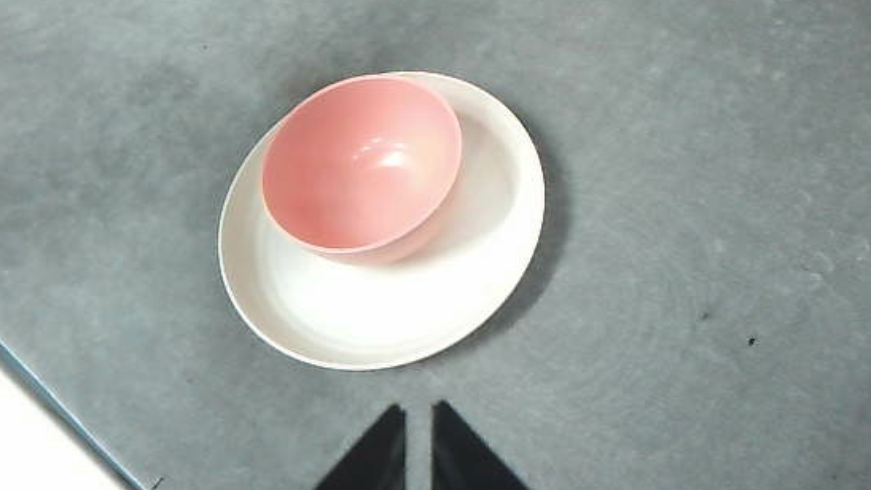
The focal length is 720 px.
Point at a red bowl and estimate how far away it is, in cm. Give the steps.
Position in the image: (360, 166)
Edge pixels: (290, 234), (432, 92)
Span in pixels = sqrt((432 - 290)^2 + (234 - 92)^2) = 201 px
Physical span ≈ 11.6 cm
Distance = focal length * physical span / span in pixels = 720 * 11.6 / 201 = 41.6 cm
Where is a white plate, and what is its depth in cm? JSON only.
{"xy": [481, 226], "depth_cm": 42.5}
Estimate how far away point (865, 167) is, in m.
0.396
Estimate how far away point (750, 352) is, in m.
0.365
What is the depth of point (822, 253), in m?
0.380
